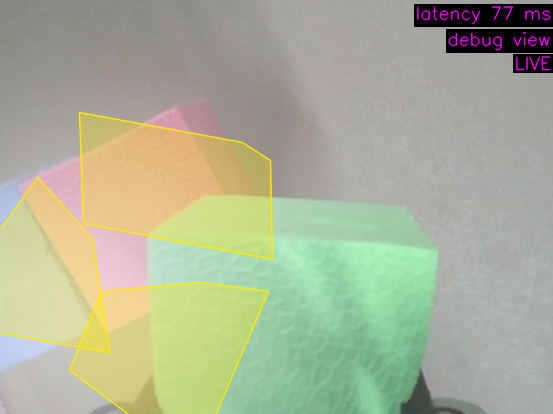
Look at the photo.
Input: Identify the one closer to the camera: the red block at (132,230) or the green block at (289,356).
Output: green block
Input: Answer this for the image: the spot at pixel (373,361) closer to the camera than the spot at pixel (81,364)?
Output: Yes
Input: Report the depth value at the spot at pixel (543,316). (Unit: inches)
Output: 10.3
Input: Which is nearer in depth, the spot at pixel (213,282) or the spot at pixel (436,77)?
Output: spot at pixel (213,282)
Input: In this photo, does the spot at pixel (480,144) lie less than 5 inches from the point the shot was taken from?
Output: No
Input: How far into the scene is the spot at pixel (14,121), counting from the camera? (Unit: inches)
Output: 10.0
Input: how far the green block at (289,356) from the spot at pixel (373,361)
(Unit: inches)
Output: 0.7
